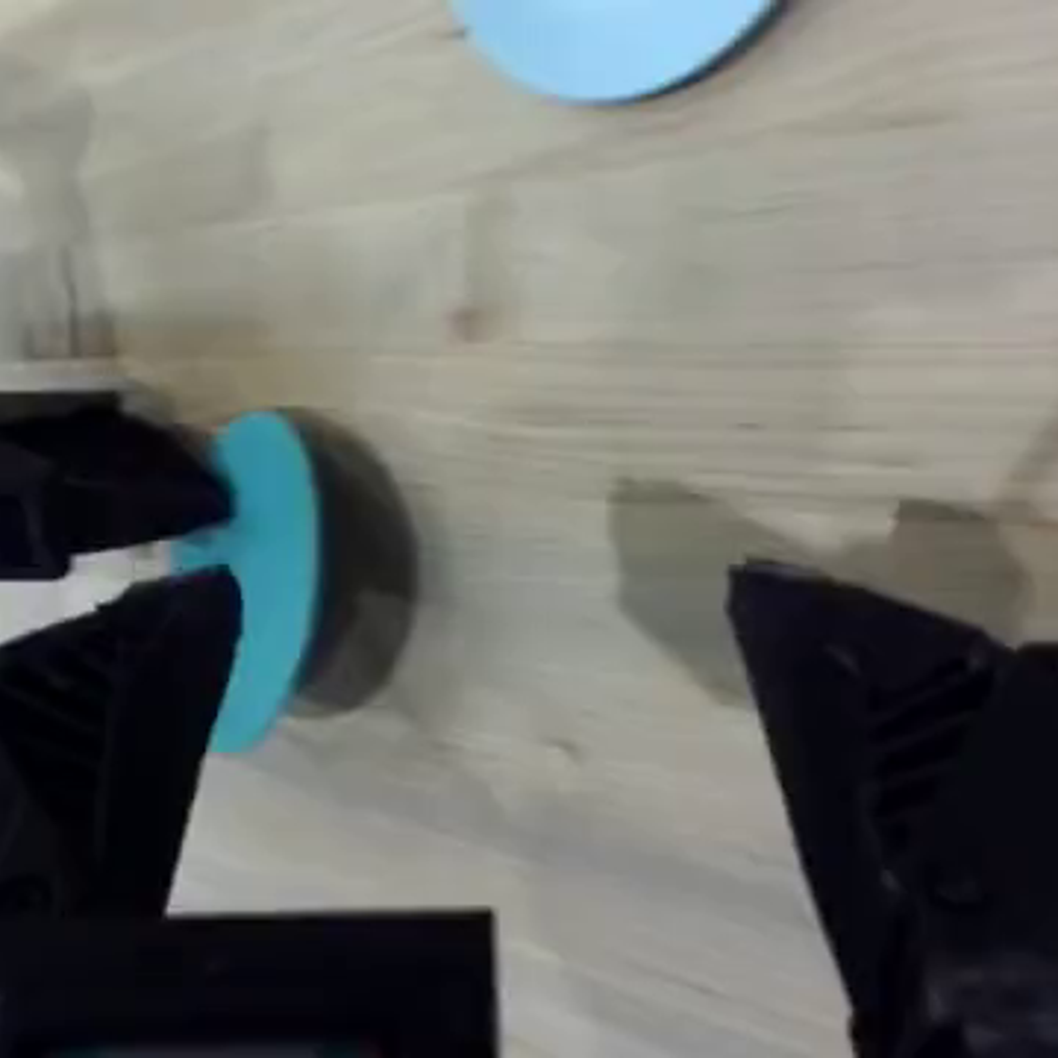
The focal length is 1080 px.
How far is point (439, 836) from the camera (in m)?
0.36
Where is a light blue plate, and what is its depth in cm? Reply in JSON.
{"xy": [265, 542], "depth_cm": 36.6}
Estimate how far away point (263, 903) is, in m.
0.41
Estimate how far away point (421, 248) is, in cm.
33.3
